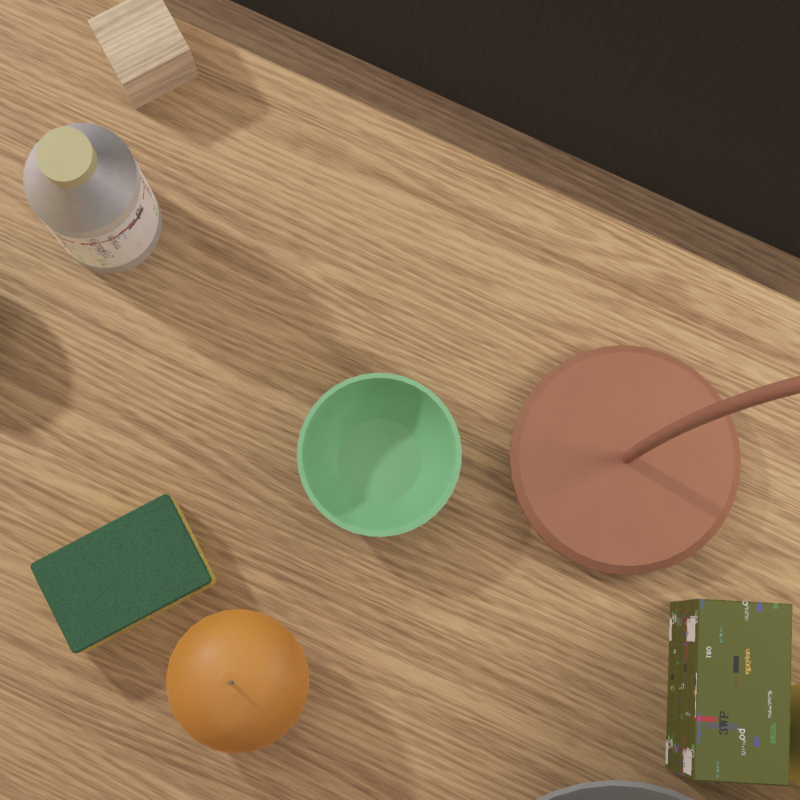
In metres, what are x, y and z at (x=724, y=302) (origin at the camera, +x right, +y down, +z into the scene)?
(0.199, -0.060, 0.960)

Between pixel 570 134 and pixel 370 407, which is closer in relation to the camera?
pixel 370 407

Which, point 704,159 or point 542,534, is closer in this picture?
point 542,534

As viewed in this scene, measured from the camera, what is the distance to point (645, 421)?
93.1cm

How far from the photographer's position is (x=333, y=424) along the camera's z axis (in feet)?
3.067

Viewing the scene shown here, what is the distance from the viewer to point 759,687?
840mm

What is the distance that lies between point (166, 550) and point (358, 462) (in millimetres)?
127

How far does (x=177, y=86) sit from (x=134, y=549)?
0.958ft

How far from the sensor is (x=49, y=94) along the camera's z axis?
97.7 centimetres

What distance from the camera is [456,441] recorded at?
0.908 metres

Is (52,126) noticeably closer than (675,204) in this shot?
Yes

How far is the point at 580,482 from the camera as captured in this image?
0.925m

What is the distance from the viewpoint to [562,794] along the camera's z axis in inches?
33.61

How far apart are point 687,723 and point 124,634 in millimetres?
331

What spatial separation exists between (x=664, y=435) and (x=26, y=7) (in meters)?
0.490

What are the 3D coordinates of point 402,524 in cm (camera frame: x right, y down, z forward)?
(0.1, 7.3, 91.4)

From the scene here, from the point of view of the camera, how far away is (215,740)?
2.823ft
